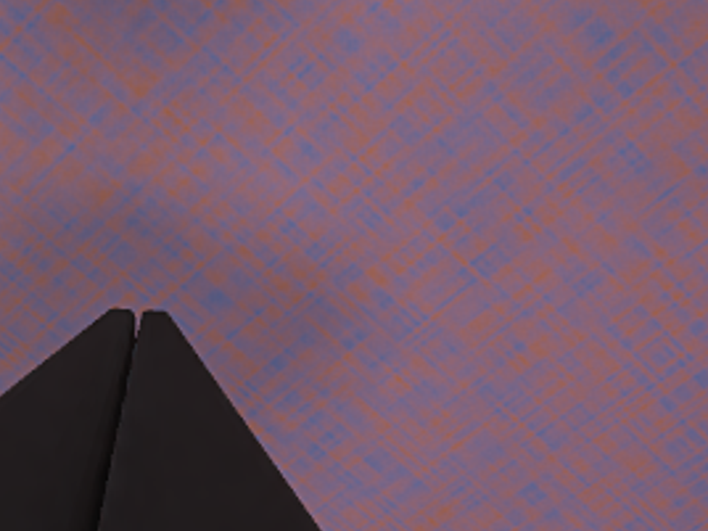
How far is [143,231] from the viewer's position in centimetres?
18.2

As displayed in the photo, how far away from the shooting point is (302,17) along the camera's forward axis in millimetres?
164

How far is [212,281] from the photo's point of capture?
18.8cm

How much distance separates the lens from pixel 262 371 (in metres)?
0.199

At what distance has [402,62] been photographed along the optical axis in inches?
6.69

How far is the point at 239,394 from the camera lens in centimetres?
20.1

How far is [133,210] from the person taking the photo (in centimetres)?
18.0

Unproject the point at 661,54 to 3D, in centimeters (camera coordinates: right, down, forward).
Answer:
(4.9, -3.5, 17.3)

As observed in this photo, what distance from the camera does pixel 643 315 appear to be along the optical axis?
0.199 metres

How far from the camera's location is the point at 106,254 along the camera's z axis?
0.603 feet
